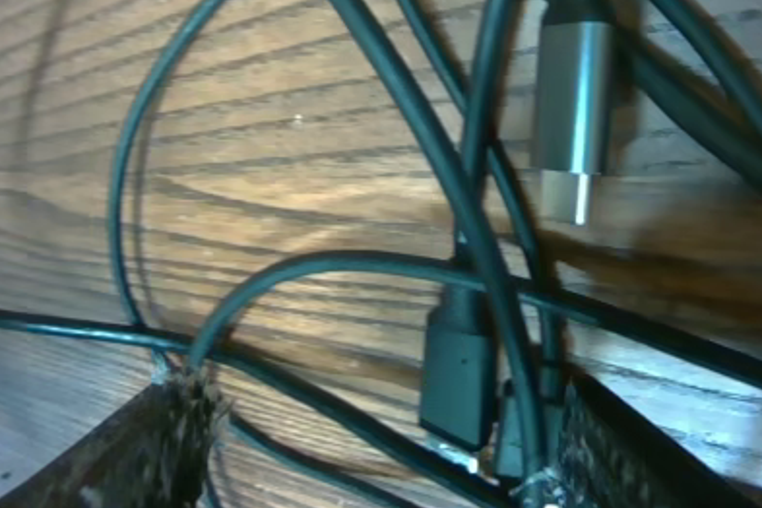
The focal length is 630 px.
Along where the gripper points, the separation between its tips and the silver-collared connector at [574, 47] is 1.9 centimeters.
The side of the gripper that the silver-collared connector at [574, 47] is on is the right.
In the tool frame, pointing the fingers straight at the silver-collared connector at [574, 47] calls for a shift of 2.6 centimeters to the right and 5.0 centimeters up.
